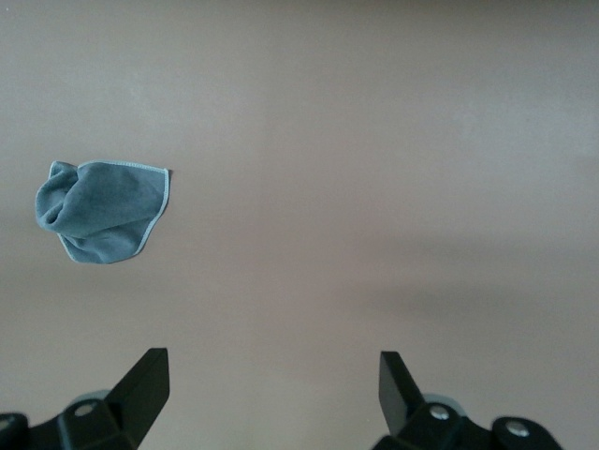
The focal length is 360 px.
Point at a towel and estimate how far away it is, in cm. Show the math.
Location: (103, 206)
Edge pixels: (36, 212), (162, 212)
Span in the image = 162 − 36 = 126 px
Real span ≈ 18.5 cm
Distance from the camera = focal length × real span ÷ span in the image = 360 × 18.5 ÷ 126 = 52.9 cm
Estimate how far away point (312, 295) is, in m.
0.58
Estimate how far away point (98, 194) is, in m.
0.52
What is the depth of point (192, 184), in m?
0.55
